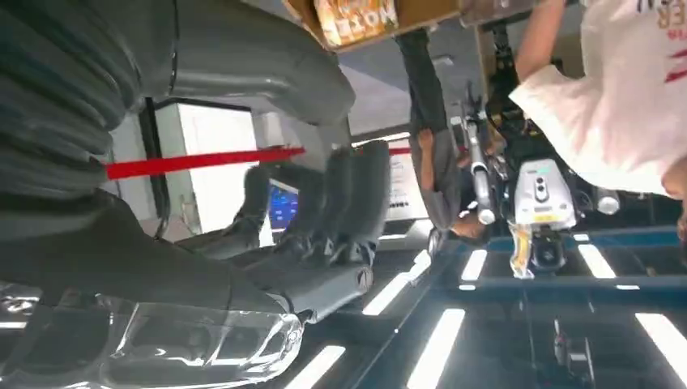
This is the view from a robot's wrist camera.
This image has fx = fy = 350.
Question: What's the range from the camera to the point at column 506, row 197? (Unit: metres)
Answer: I'd say 2.01 meters.

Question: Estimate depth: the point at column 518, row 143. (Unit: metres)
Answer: The depth is 1.88 meters.

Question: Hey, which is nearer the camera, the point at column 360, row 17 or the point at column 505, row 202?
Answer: I'd say the point at column 360, row 17.

